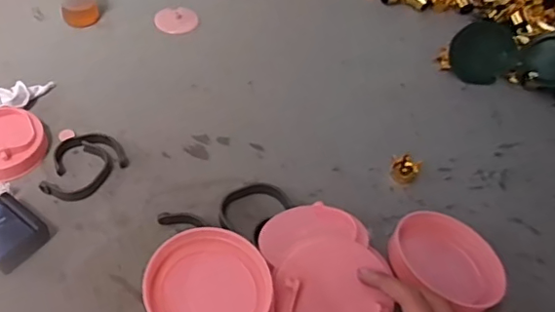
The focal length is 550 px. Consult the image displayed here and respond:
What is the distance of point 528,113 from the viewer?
716mm

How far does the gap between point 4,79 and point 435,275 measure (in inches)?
20.67

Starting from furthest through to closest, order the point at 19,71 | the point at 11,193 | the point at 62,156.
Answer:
the point at 19,71, the point at 62,156, the point at 11,193

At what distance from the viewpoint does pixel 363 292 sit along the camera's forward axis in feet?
1.50

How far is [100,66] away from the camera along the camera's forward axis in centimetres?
68.5

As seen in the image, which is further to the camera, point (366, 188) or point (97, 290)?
point (366, 188)

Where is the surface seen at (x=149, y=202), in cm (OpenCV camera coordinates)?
(-13.2, 4.7, 54.8)

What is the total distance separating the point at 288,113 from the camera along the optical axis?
66.1cm

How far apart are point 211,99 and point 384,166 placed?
21.7cm

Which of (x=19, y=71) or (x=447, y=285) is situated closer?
(x=447, y=285)

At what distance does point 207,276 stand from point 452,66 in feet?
1.51

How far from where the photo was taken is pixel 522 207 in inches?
23.92

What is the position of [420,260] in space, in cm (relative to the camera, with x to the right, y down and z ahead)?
(11.9, 9.0, 50.6)

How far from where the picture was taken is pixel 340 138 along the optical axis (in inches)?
25.83

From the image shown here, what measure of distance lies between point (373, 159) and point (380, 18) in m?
0.27

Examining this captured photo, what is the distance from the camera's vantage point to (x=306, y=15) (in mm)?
812

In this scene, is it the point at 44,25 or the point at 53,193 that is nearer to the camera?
the point at 53,193

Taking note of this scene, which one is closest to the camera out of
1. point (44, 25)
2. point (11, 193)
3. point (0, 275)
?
point (0, 275)

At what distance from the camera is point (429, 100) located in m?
0.70

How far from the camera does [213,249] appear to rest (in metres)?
0.44

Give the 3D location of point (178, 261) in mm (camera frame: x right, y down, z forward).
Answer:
(-79, 84, 429)

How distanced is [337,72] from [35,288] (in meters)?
0.46

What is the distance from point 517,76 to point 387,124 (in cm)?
17.5
